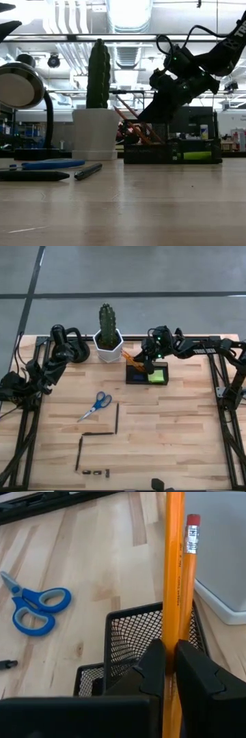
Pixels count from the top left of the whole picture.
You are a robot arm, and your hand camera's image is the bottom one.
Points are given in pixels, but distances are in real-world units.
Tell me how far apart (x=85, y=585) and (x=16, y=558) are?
0.597ft

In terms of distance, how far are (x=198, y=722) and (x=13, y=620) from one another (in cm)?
28.9

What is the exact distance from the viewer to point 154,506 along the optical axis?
393mm

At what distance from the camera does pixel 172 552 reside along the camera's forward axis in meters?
0.09

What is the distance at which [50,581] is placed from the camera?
1.140 ft

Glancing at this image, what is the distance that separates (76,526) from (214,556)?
331mm

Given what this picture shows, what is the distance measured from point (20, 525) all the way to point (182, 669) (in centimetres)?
53.1

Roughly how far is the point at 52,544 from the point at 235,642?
35.0 cm

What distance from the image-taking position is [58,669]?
0.25 metres

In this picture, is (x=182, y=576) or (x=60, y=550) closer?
(x=182, y=576)

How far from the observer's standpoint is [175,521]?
8.6 centimetres

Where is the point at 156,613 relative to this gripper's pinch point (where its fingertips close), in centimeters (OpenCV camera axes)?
(-0.5, -1.9, 2.5)

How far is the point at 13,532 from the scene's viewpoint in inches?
19.36

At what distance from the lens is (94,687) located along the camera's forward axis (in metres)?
0.19

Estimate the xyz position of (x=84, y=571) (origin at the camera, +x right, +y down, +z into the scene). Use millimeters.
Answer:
(-55, -64, 339)

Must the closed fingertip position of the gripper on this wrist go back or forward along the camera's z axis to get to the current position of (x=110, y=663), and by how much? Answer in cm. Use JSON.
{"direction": "forward", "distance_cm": 2.2}

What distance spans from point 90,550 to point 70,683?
219mm

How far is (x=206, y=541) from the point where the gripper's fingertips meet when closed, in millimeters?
98

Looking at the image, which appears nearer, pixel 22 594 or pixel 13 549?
pixel 22 594

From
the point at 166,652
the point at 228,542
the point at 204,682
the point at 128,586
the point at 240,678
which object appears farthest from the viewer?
the point at 128,586

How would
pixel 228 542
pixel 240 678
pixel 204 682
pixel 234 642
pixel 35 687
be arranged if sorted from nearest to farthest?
1. pixel 204 682
2. pixel 228 542
3. pixel 240 678
4. pixel 234 642
5. pixel 35 687

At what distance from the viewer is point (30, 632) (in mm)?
284

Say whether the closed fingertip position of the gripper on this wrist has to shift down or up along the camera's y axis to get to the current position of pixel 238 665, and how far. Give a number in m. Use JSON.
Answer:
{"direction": "down", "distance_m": 0.028}

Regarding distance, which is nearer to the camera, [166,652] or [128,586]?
[166,652]

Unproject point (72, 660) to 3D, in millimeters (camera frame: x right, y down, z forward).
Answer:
(-53, 49, 249)

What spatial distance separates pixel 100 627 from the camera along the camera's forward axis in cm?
26.4

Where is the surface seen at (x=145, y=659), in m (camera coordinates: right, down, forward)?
(0.009, 0.016, 0.083)
